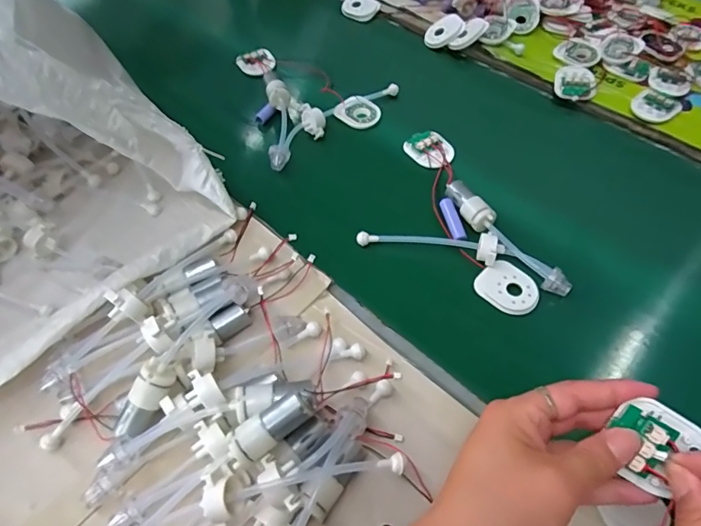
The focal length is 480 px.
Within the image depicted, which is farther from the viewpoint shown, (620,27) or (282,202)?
(620,27)

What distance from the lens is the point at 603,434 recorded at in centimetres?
27.3

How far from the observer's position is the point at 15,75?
0.348 metres

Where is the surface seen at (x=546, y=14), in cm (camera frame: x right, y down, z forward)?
(29.0, -36.7, 70.2)

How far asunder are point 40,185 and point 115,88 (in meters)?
0.184

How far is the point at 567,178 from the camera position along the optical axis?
63.8cm

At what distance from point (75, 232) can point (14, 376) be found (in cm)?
18.0

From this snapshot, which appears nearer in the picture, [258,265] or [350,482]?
[350,482]

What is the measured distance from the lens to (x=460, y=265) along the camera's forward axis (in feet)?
1.619

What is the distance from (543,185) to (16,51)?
1.938 ft

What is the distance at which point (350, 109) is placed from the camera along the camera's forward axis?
2.027 feet

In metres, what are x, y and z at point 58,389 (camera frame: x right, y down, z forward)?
(-0.240, 0.105, 0.399)

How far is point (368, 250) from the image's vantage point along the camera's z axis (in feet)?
1.638

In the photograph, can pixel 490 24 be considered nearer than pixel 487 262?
No

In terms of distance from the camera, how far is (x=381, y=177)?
60.4cm

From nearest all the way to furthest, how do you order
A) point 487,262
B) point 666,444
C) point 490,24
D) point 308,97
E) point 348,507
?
point 666,444, point 348,507, point 487,262, point 308,97, point 490,24

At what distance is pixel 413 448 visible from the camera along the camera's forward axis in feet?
1.222

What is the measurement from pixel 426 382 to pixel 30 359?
0.331 metres

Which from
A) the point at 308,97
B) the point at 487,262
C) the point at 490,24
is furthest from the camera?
the point at 490,24

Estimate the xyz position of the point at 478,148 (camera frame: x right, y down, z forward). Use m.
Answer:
(0.176, -0.156, 0.649)

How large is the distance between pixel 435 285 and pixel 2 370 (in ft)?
1.299

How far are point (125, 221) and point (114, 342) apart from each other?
0.163m

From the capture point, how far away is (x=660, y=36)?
66.4 cm
